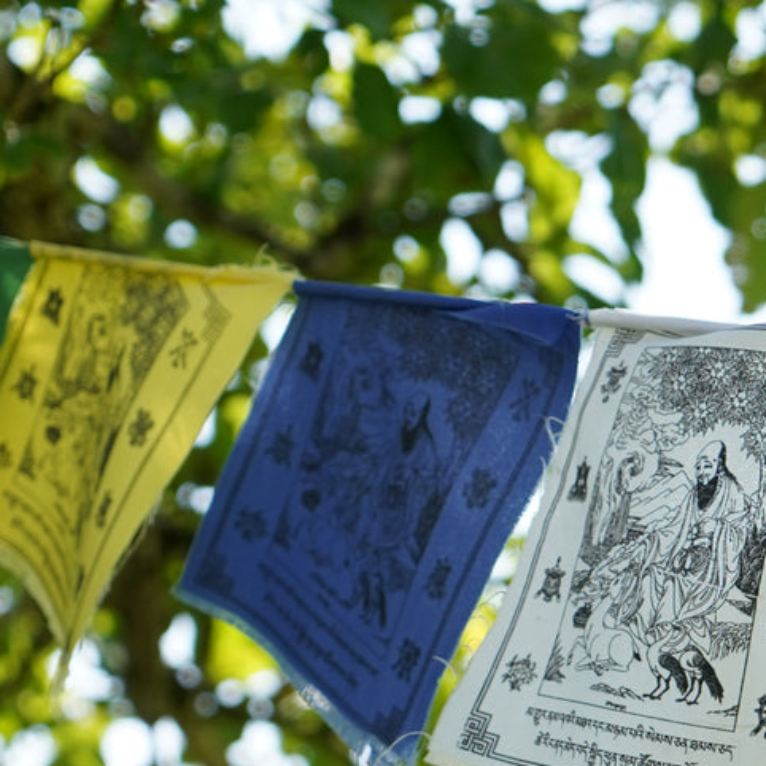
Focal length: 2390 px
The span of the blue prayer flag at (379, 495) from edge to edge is 13cm.
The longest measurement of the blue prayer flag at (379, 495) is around 20cm.
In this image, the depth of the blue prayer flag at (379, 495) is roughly 111cm.
